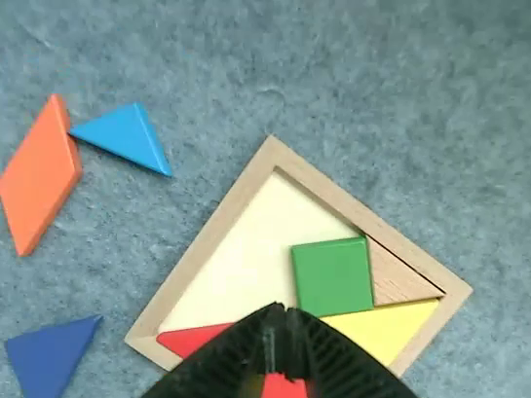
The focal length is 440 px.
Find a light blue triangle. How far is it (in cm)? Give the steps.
Pixel: (124, 136)
Endpoints: (118, 155), (140, 104)
Apparent span = √((140 − 118)² + (155 − 104)²) = 56 px
True span ≈ 2.4 cm
Distance from the camera = focal length × true span ÷ apparent span = 440 × 2.4 ÷ 56 = 18.9 cm
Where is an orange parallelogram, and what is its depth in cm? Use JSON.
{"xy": [37, 175], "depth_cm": 19.6}
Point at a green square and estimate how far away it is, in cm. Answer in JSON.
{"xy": [332, 277], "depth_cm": 20.5}
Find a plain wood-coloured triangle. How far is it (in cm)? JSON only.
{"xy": [400, 277], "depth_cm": 20.7}
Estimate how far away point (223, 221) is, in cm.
20.2
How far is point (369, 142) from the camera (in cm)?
20.4
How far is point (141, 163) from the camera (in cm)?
19.6
